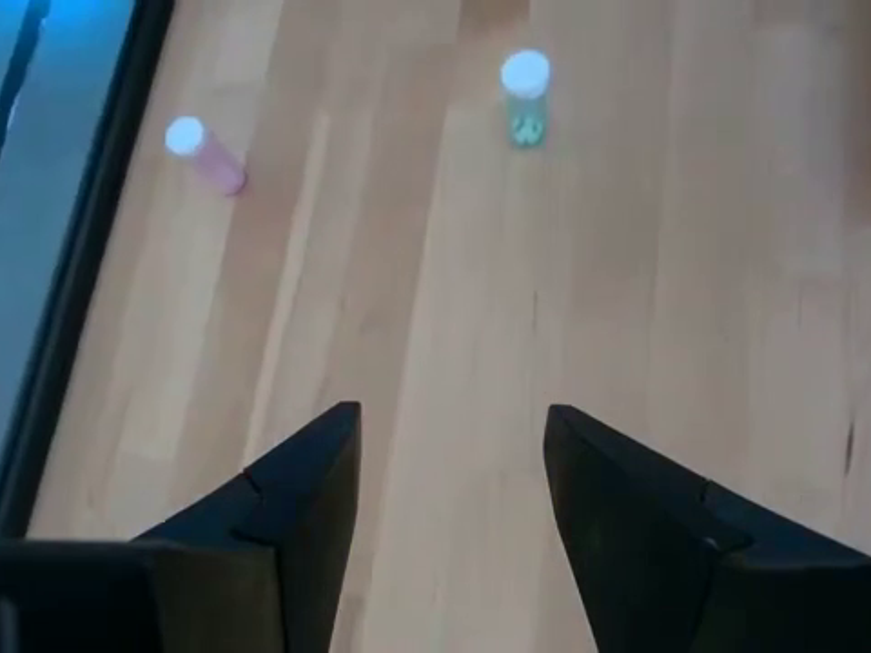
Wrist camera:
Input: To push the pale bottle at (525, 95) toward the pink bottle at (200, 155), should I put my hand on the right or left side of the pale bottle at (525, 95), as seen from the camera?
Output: right
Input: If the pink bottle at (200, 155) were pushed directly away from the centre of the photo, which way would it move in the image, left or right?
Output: left
